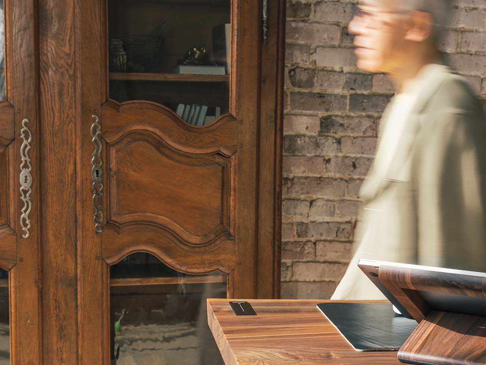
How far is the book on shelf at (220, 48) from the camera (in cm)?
256.6
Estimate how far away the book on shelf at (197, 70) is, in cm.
257.2
